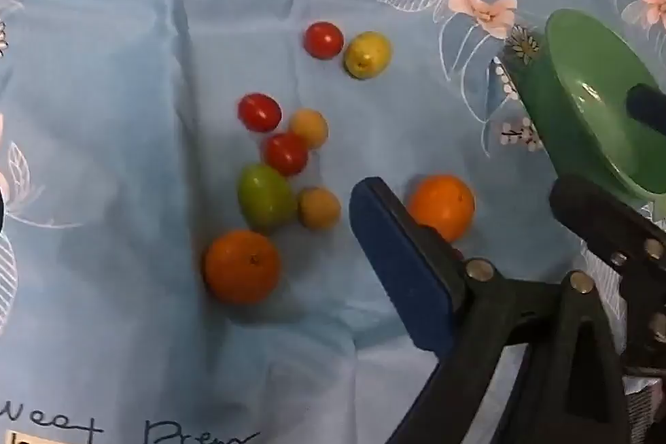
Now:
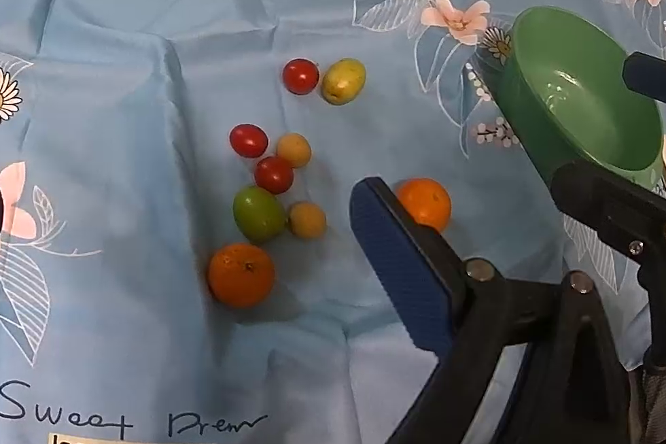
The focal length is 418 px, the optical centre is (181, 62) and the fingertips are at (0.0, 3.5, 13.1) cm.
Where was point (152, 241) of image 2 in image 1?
[140, 216]
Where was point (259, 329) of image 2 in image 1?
[258, 331]
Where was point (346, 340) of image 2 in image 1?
[355, 351]
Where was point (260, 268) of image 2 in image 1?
[264, 261]
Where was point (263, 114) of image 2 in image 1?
[276, 84]
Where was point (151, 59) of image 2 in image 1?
[156, 10]
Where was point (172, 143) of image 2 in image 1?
[173, 105]
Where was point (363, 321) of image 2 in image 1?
[375, 330]
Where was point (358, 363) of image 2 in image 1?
[364, 377]
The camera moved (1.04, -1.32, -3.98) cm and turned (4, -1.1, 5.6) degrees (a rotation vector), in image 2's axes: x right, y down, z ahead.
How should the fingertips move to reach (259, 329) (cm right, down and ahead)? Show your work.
Match in image 1: (258, 331)
Lens distortion: too large to triangulate
Depth by eye ≈ 20.9 cm
Right of the camera ≈ 4.6 cm
Down from the camera ≈ 16.0 cm
From the fingertips = (right, down, depth) − fingertips = (4.6, 16.0, 20.9) − (0.0, 3.5, 13.1) = (4.6, 12.5, 7.8) cm
Between the fingers? no
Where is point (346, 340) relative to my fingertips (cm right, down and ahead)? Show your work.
Match in image 1: (355, 351)
Lens distortion: too large to triangulate
Depth by eye ≈ 18.5 cm
Right of the camera ≈ 9.4 cm
Down from the camera ≈ 15.8 cm
From the fingertips = (right, down, depth) − fingertips = (9.4, 15.8, 18.5) − (0.0, 3.5, 13.1) = (9.4, 12.3, 5.4) cm
Between the fingers? no
